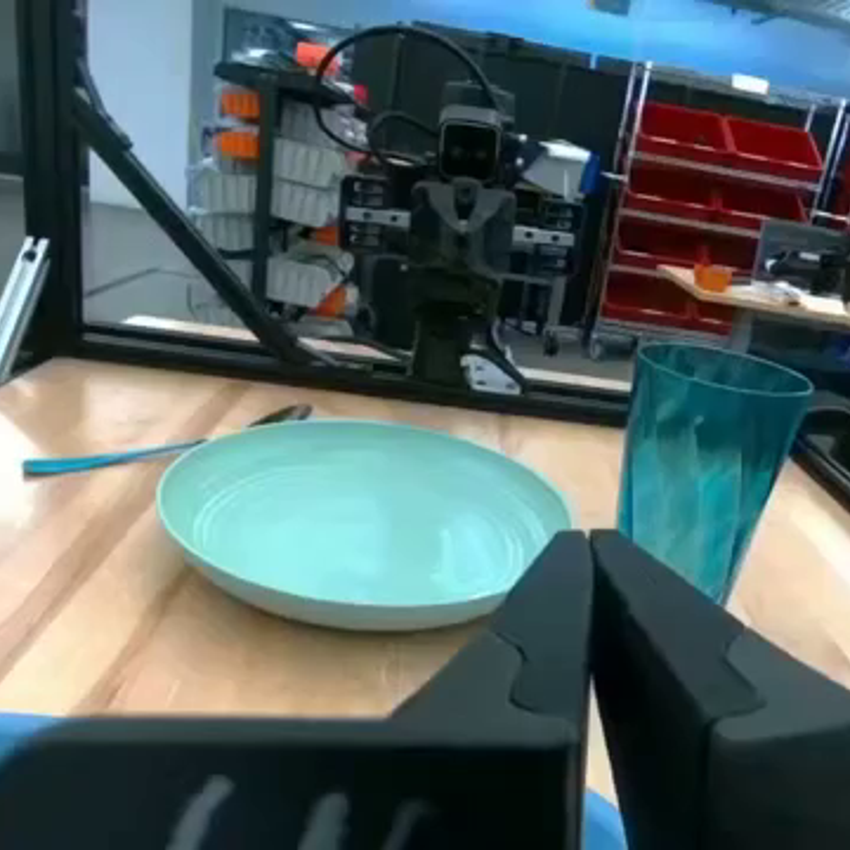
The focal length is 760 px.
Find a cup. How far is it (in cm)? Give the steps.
Pixel: (718, 400)
Opposite edges: (626, 433), (770, 492)
Span in the image = √((770 - 626)² + (492 - 433)²) = 156 px
Real span ≈ 7.5 cm
Distance = focal length · real span / span in the image = 760 · 7.5 / 156 = 36.5 cm
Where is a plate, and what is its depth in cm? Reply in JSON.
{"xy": [367, 527], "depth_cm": 48.5}
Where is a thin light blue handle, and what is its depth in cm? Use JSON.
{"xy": [46, 463], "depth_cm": 49.2}
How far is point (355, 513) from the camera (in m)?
0.50
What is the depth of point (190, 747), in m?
0.03
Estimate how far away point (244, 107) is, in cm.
224.3
